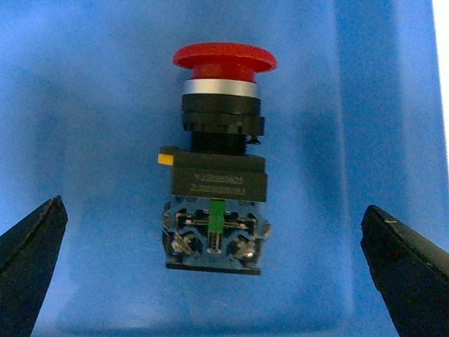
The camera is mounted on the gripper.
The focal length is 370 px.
> For the fingertips to meet the blue tray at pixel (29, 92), what sideways, vertical and forward/back shift is required?
Left by 7.2 centimeters / up by 0.2 centimeters / forward by 6.8 centimeters.
